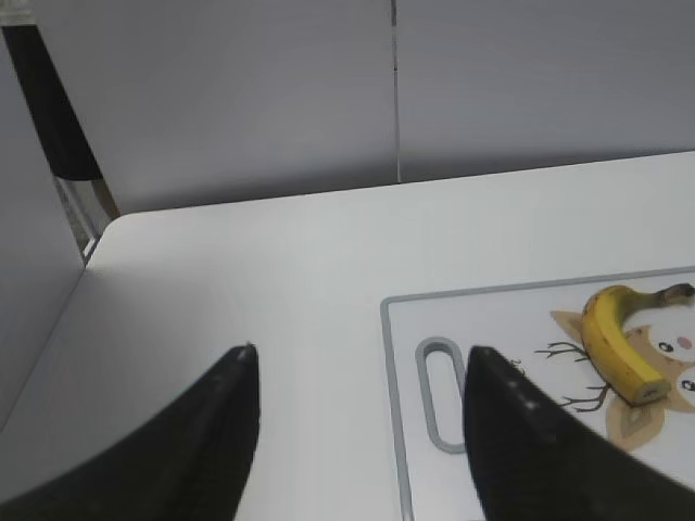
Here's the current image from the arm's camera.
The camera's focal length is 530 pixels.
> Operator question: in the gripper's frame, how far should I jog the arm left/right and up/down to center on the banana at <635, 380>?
0.216 m right, 0.171 m down
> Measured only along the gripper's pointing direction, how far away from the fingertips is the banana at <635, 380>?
0.251 m
